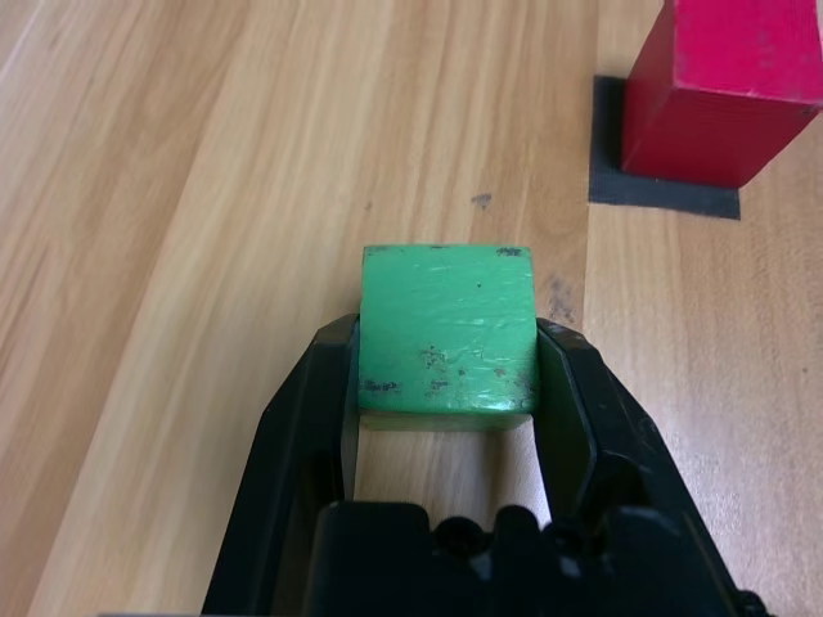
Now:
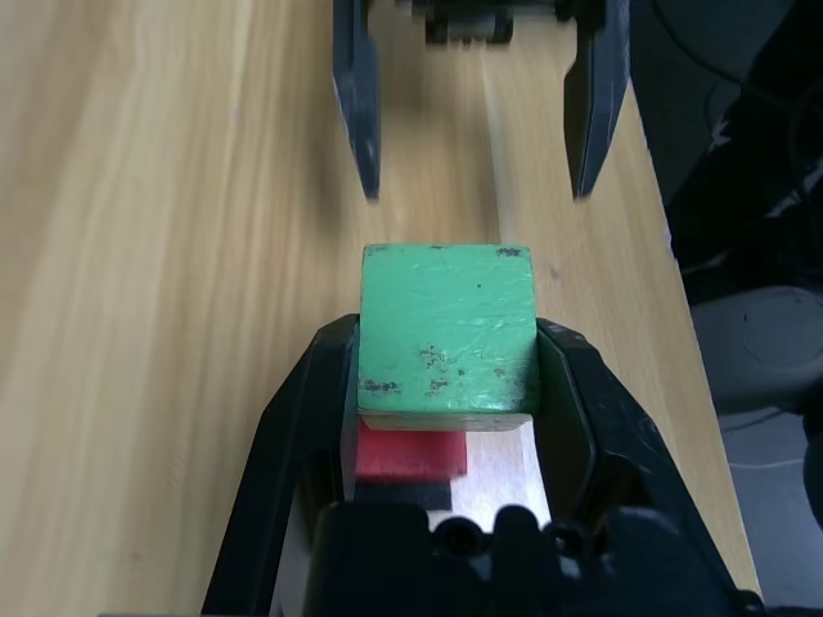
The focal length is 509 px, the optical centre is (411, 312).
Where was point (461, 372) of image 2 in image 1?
moved
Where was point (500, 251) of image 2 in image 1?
moved
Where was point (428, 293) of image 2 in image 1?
moved
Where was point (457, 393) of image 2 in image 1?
moved
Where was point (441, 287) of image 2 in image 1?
moved
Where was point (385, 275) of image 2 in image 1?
moved
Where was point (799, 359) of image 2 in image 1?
out of view
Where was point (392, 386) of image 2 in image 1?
moved
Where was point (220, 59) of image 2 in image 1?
out of view
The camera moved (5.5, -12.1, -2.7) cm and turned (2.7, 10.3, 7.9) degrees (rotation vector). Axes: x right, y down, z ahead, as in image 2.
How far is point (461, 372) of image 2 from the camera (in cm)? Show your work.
Same point in image 1: it moved, so can't triangulate
Depth ≈ 10.7 cm
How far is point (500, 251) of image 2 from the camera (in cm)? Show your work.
Same point in image 1: it moved, so can't triangulate
Depth ≈ 11.6 cm
